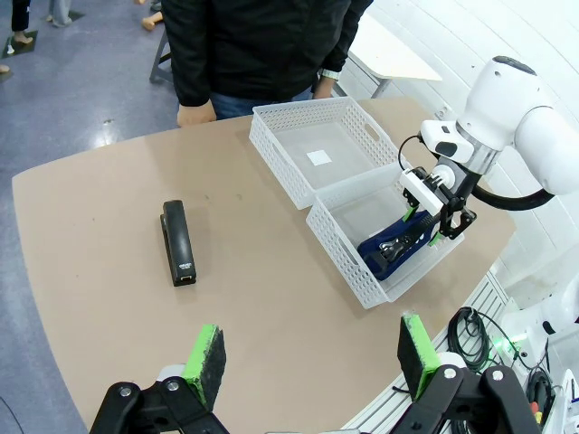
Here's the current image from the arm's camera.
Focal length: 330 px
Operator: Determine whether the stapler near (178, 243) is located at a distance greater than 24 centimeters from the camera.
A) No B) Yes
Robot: B) Yes
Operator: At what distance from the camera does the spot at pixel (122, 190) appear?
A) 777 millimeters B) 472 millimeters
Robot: B) 472 millimeters
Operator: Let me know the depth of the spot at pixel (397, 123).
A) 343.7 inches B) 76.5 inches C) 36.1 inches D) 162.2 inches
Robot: C) 36.1 inches
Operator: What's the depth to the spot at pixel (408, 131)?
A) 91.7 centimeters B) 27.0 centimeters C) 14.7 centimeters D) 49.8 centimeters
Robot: A) 91.7 centimeters
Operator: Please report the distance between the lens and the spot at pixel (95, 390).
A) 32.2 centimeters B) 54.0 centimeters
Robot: A) 32.2 centimeters
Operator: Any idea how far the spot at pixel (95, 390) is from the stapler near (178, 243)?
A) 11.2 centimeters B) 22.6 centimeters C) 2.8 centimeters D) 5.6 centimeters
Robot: B) 22.6 centimeters
